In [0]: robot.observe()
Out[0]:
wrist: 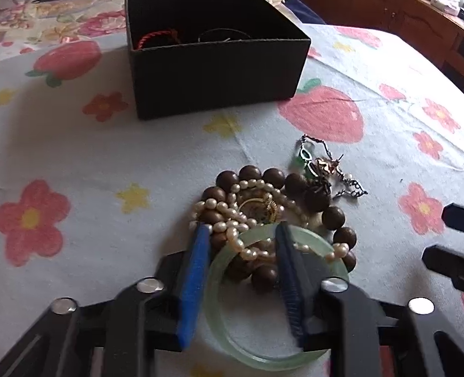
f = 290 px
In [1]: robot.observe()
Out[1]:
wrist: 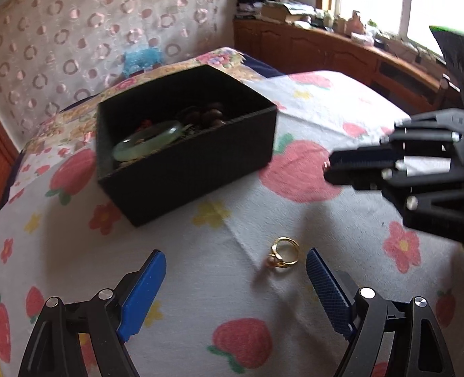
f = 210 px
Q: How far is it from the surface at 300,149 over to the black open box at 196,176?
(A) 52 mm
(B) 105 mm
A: B
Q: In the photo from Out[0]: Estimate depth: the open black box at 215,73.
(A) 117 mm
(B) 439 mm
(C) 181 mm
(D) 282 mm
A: C
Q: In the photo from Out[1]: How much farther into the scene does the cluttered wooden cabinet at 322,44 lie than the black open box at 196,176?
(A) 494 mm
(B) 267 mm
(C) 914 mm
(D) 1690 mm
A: C
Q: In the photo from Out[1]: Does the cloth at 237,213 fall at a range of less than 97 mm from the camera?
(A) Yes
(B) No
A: B
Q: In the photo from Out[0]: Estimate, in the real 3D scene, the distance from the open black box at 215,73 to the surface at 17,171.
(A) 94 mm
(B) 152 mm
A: B
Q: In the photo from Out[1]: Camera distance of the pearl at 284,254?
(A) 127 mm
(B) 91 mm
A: A
